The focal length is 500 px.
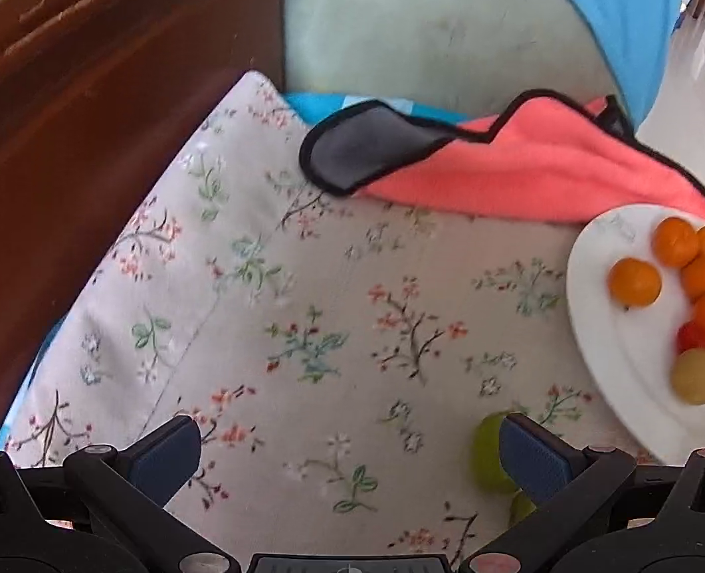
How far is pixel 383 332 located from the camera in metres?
0.245

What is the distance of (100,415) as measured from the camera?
19.3 cm

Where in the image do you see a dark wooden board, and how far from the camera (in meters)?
(18, 141), 0.158 meters

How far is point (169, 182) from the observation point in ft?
0.828

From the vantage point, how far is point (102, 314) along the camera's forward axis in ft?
0.685

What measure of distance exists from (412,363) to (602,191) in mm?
187

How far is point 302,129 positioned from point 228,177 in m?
0.086

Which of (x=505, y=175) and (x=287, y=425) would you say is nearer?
(x=287, y=425)

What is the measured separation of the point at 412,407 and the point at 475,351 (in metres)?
0.046

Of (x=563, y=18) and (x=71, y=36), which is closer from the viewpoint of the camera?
(x=71, y=36)

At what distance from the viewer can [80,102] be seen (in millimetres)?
186

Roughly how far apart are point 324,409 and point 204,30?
22.9cm

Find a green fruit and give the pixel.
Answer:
(487, 457)

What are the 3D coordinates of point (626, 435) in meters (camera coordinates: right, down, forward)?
(0.136, 0.072, 0.210)

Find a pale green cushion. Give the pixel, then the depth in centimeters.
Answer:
(417,15), 34.5 centimeters

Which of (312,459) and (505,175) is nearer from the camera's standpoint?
(312,459)

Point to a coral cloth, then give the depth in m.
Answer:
(517,168), 0.292 m

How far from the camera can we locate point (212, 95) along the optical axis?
0.298m

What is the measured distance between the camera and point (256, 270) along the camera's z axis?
27.1 centimetres

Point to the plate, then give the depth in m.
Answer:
(590, 308), 0.246 m

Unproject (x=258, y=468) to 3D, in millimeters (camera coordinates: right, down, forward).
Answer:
(-40, 78, 199)

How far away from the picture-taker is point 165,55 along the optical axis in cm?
23.5
